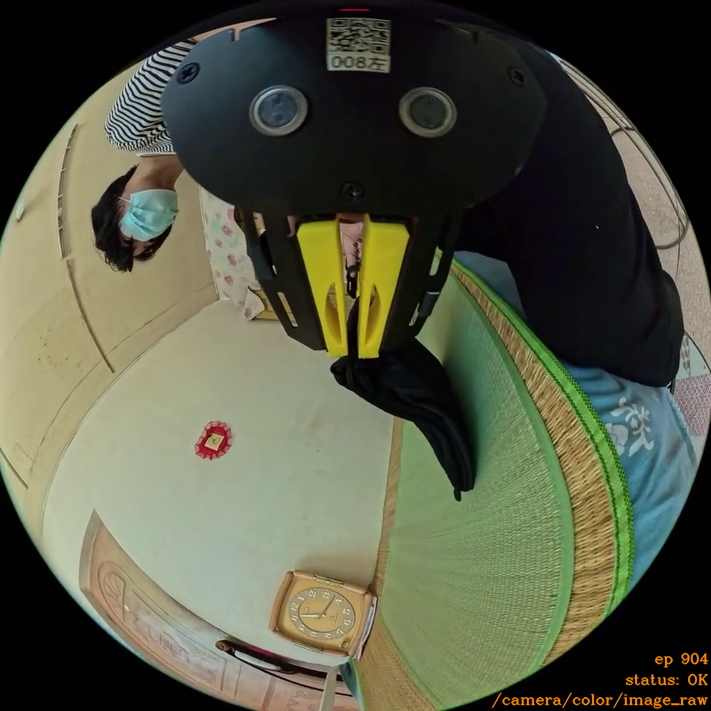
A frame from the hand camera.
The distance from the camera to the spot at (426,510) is 417 millimeters.
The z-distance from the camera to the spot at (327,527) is 816 millimeters.
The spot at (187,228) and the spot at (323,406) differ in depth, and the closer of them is the spot at (323,406).
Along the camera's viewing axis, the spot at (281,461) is 1104 millimeters out.
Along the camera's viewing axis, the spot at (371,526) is 825 millimeters out.
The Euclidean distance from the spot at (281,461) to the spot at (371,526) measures 636 millimeters.
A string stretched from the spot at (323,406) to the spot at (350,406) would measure 200 millimeters.
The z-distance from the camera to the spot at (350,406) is 1482 millimeters.
